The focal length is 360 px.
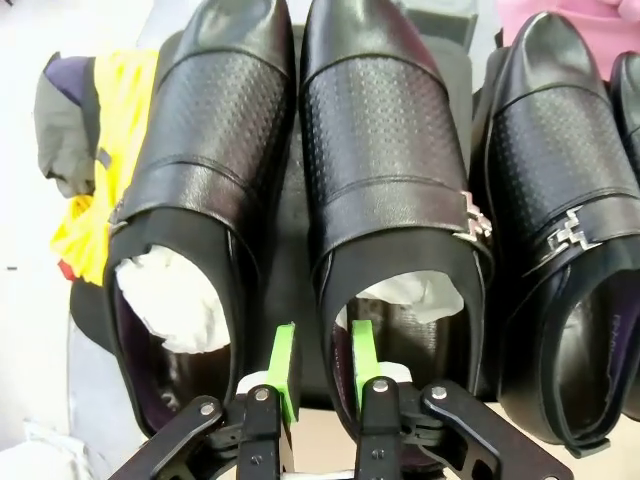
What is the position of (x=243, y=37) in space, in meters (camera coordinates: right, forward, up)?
(-0.041, 0.166, 0.109)

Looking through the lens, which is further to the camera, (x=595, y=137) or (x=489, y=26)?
(x=489, y=26)

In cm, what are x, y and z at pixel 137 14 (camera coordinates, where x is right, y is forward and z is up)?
(-94.9, 142.5, 118.9)

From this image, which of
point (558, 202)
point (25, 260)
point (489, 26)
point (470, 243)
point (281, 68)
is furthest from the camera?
point (25, 260)

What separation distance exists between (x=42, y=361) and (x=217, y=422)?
1.702 metres

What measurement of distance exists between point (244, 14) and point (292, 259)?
0.151m

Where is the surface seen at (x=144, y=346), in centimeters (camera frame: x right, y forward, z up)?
(-9.5, 17.4, -5.4)

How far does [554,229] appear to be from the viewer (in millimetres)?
154

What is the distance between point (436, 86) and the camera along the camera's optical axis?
0.516 feet

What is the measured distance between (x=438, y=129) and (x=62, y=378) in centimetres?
167.4

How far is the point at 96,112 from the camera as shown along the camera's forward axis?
52.7 centimetres

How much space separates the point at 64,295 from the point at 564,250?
163.2 centimetres

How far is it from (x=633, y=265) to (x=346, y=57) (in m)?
0.165

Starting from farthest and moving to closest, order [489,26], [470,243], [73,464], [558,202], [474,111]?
[73,464], [489,26], [474,111], [558,202], [470,243]

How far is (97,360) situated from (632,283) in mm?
1562

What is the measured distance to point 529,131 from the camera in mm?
175

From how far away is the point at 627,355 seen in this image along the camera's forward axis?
0.146 metres

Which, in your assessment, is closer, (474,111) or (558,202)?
(558,202)

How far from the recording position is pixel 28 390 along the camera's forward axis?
1.180 meters

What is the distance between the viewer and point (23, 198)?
1.307 metres

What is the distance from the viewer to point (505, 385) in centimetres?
18.9

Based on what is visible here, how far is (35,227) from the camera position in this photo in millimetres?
1286

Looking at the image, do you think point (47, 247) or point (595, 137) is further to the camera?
point (47, 247)
